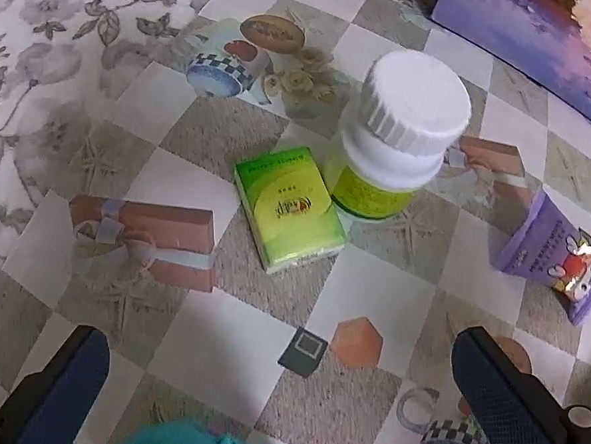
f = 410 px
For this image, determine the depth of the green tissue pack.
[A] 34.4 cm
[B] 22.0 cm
B
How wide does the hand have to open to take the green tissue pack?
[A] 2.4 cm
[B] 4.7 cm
B
